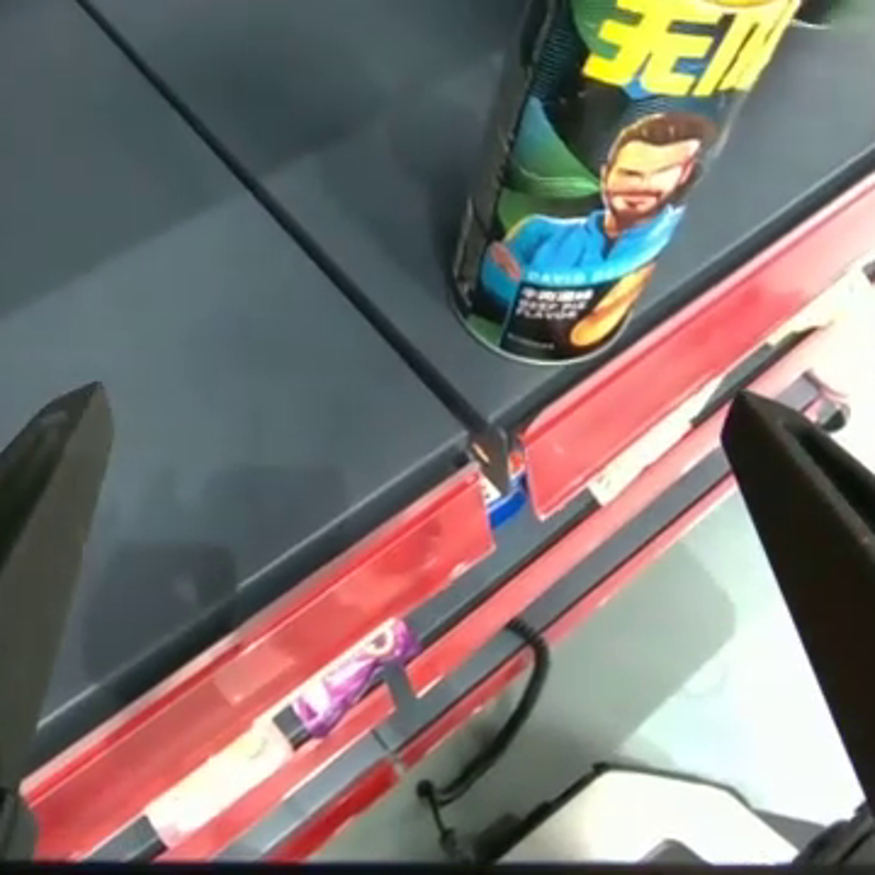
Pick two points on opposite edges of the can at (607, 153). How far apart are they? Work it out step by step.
True size ≈ 5.8 cm
Edges: (496, 93), (686, 196)
Size in pixels = √((686 − 496)² + (196 − 93)²) = 216 px
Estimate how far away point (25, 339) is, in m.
0.28
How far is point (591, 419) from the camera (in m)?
0.29
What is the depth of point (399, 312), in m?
0.29
